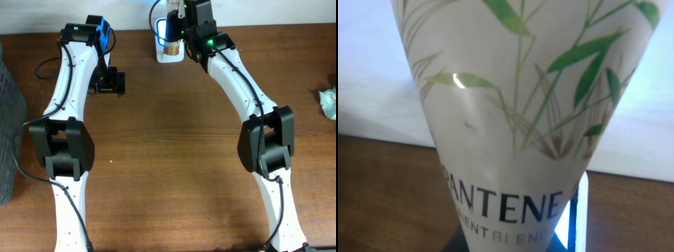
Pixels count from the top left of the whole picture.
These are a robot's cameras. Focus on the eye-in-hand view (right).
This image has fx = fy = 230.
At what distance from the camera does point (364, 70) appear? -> I'd estimate 24.2cm.
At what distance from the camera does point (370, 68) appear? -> I'd estimate 23.6cm.
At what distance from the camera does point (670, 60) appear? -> I'd estimate 14.1cm.
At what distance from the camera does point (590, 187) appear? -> I'd estimate 27.4cm.
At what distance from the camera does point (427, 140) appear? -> I'd estimate 35.2cm.
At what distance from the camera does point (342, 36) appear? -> I'd estimate 20.6cm.
